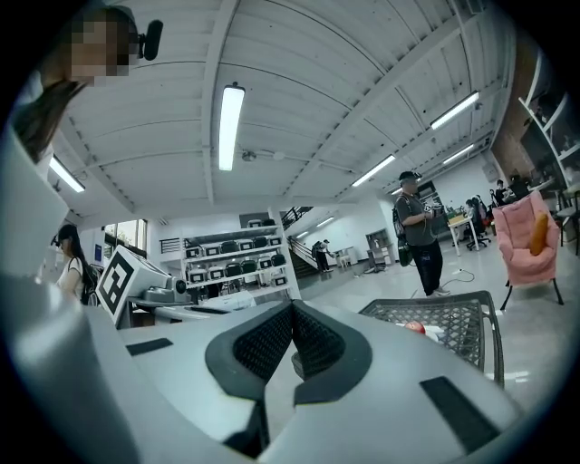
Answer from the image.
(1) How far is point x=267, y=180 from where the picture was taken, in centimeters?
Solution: 307.9 cm
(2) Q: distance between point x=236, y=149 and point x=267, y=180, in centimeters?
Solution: 114.4 cm
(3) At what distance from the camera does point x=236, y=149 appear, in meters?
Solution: 2.011 m
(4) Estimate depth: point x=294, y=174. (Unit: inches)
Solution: 121.7 in
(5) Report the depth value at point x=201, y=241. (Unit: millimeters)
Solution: 2488 mm
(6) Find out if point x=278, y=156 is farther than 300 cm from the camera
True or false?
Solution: false
